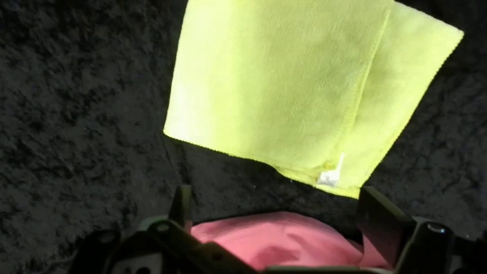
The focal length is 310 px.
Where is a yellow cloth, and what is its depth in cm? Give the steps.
Position in the image: (283, 85)
Opposite edges: (180, 33), (412, 114)
Size in the image = √((412 − 180)² + (114 − 33)²) = 246 px
Real size ≈ 20.6 cm
Depth = focal length × real size ÷ size in the image = 310 × 20.6 ÷ 246 = 26.0 cm
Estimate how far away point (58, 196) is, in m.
0.331
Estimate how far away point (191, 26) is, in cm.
25.4
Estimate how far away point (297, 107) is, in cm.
25.7
